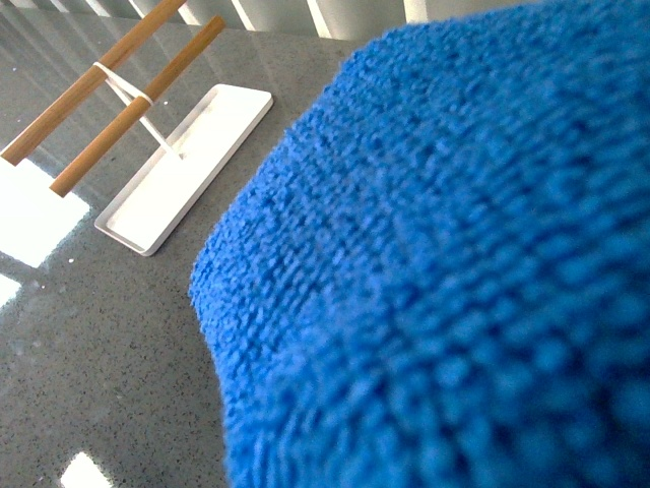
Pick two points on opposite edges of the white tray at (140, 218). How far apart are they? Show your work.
Real size ≈ 25.1 cm
Edges: (120, 241), (252, 89)
Size in pixels = √((252 − 120)² + (241 − 89)²) = 201 px
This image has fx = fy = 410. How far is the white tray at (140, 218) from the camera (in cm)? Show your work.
Depth = focal length × real size / size in pixels = 410 × 25.1 / 201 = 51.2 cm
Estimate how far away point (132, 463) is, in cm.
31.4
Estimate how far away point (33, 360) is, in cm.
40.5
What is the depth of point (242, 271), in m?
0.078
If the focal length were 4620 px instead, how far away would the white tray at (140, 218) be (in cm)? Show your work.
Depth = focal length × real size / size in pixels = 4620 × 25.1 / 201 = 576.9 cm
